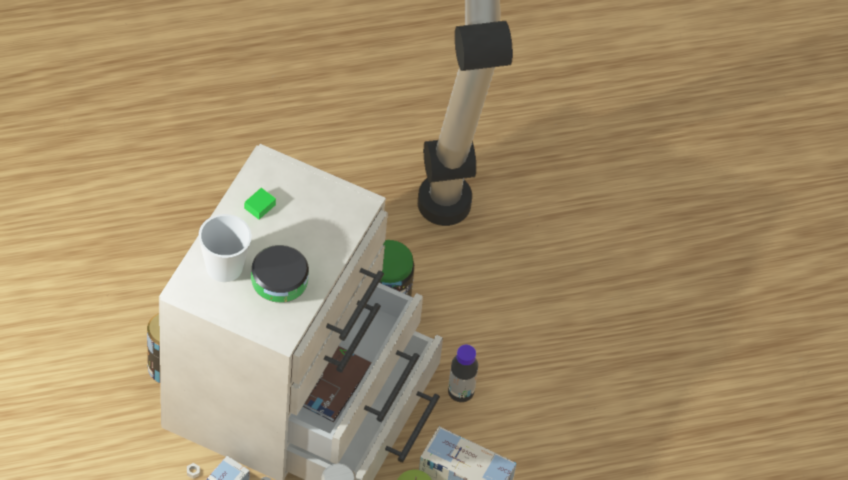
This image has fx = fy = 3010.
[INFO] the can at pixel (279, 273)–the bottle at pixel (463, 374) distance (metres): 0.44
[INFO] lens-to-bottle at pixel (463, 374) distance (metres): 4.74
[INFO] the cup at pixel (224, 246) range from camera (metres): 4.48
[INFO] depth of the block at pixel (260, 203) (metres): 4.53
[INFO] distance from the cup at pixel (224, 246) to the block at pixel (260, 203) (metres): 0.09
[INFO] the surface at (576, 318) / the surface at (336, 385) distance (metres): 0.46
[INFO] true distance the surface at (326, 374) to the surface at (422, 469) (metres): 0.21
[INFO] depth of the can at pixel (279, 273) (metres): 4.44
